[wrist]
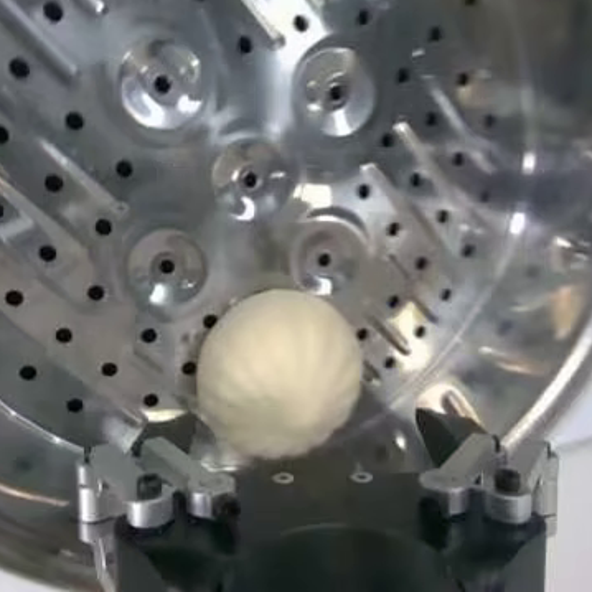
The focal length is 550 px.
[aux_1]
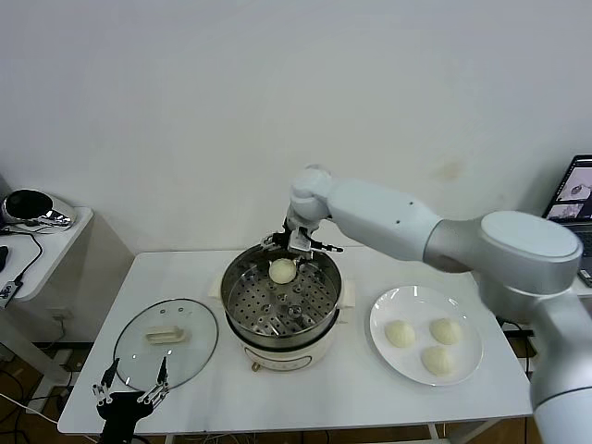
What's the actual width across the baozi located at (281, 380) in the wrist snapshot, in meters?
0.077
